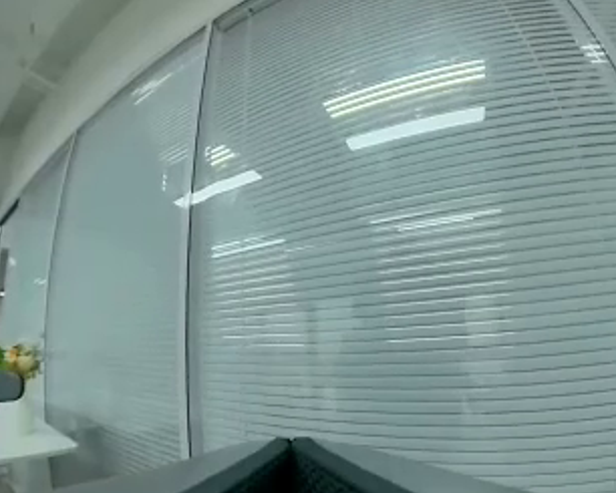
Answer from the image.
> So is the surface at [300, 31] further from the camera than 30 cm, would you say? True or false?
true
> closest to cam between the surface at [351, 457] and the surface at [409, 176]?
the surface at [351, 457]
> Tell me the distance from the viewpoint to the surface at [375, 391].
48.4 cm
> Could you estimate how far the surface at [135, 184] is from the camera?
92.5 cm
> How far do you reckon the surface at [375, 391] is from the surface at [135, 184]?
93.6 cm
> Along the viewing direction, how far away is the surface at [375, 425]?
46.9 cm
